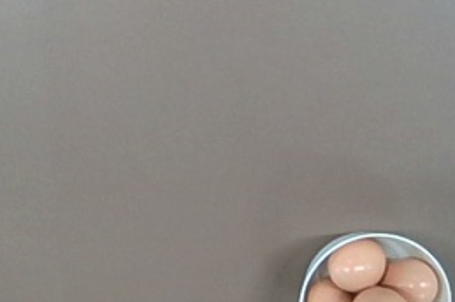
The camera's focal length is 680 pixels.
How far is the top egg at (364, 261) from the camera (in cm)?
53.9
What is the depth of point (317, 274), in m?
0.549
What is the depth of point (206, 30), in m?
0.538
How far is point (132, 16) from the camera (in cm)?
53.7
